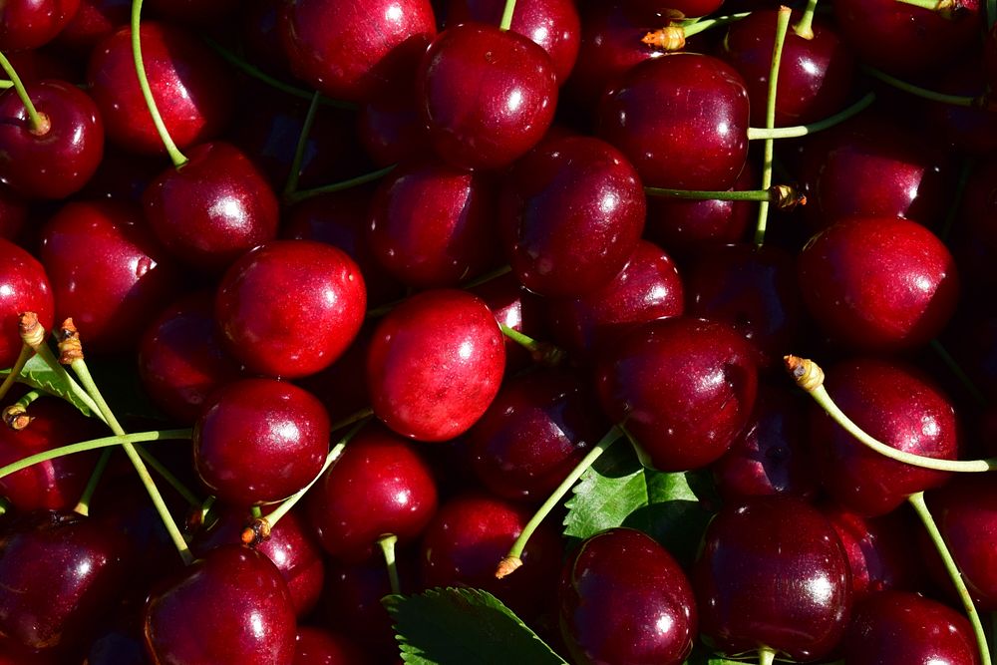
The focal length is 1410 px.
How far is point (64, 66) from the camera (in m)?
0.242
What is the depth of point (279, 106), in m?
0.241
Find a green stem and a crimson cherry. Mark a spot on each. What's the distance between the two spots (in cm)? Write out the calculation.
Green stem: at (771, 119), depth ~ 22.2 cm
Crimson cherry: at (435, 365), depth ~ 20.6 cm
Offset across the image ~ 6.5 cm
Depth offset = 22.2 - 20.6 = 1.6 cm
Distance = sqrt(offset across the image**2 + depth offset**2) = sqrt(6.5**2 + 1.6**2) = 6.7 cm
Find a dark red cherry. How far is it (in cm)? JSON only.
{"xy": [680, 389], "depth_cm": 20.5}
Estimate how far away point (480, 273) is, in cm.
22.3
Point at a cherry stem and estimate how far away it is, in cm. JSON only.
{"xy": [553, 500], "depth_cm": 20.9}
